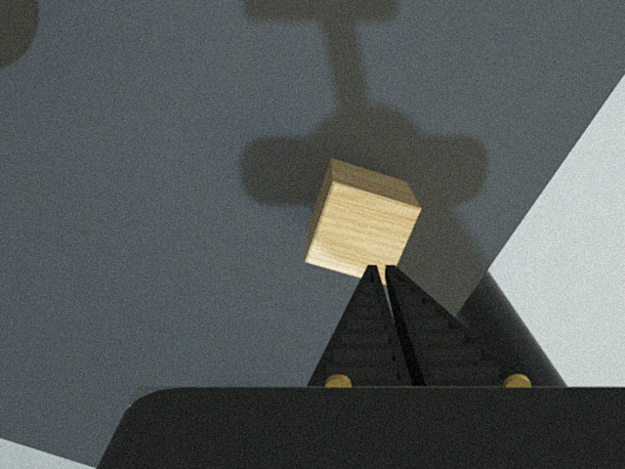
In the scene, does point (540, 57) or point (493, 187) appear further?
point (493, 187)

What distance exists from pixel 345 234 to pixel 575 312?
3.834ft

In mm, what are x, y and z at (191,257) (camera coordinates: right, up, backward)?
(-73, -14, -278)

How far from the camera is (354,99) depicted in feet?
0.783

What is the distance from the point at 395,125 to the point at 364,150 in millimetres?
21

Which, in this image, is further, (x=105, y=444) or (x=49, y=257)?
(x=105, y=444)

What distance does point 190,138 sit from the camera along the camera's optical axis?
0.816ft

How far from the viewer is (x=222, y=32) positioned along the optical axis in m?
0.227

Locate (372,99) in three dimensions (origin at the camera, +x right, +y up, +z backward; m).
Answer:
(0.031, 0.070, -0.239)

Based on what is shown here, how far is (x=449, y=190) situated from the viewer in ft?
0.846

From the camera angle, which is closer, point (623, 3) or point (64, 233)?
point (623, 3)

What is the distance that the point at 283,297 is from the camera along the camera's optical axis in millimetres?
288

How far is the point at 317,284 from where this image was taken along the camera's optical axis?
284 mm

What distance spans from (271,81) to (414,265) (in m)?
0.133

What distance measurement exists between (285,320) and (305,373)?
0.145ft

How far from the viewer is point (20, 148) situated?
0.252 metres

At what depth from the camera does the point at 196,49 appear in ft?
0.756
